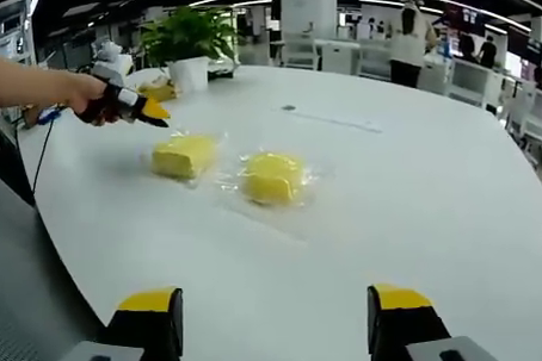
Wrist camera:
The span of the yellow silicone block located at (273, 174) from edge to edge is 7.3 centimeters.
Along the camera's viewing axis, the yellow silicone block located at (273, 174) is 32.0 centimeters out.
